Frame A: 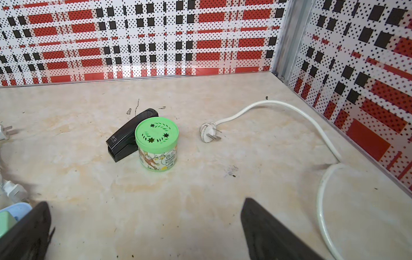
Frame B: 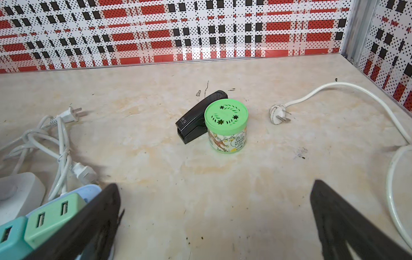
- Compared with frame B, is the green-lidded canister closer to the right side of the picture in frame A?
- no
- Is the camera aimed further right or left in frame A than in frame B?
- right
